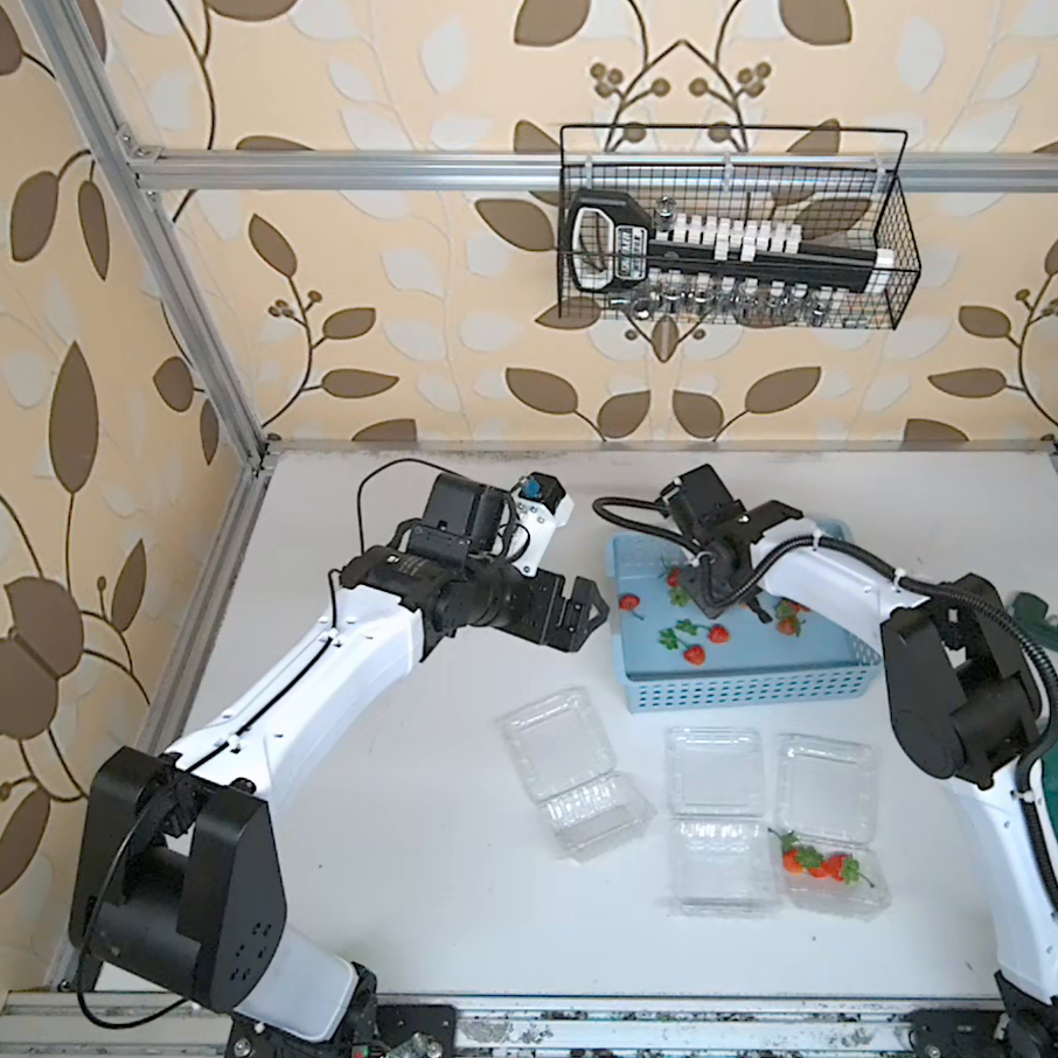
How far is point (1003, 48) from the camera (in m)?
0.853
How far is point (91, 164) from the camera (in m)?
0.918
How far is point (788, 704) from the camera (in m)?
0.956
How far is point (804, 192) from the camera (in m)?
0.947
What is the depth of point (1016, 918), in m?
0.642
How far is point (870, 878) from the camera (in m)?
0.828
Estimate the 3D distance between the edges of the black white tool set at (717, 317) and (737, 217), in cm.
11.5
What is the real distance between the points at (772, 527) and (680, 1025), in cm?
45.8
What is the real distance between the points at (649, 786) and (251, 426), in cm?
77.8
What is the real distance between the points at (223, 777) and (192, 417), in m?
0.823
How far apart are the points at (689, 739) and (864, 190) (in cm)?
63.2
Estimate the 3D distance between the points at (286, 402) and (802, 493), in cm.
75.2
